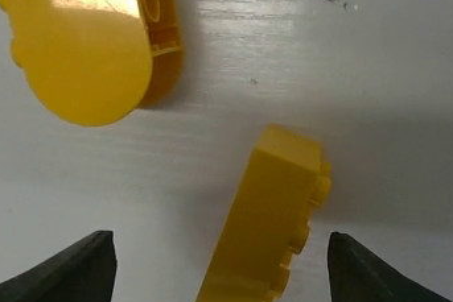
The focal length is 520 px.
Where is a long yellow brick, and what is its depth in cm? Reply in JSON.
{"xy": [259, 240], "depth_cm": 14.7}
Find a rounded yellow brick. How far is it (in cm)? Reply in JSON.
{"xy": [82, 1], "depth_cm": 13.6}
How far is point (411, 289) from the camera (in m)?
0.10
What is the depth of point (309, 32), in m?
0.16
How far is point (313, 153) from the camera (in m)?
0.15
